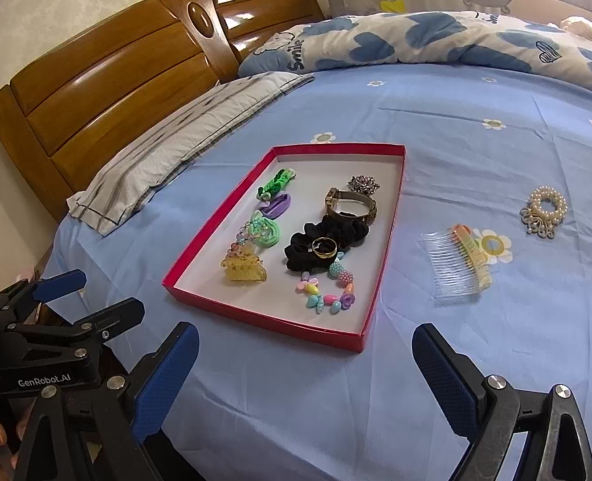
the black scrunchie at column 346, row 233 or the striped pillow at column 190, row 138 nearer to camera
black scrunchie

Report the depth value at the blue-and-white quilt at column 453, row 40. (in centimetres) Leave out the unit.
56.2

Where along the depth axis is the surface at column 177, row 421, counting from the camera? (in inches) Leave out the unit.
7.3

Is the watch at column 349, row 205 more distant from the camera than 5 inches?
yes

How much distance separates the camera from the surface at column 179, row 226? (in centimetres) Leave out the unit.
38.7

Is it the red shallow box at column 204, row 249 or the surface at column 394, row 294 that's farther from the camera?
red shallow box at column 204, row 249

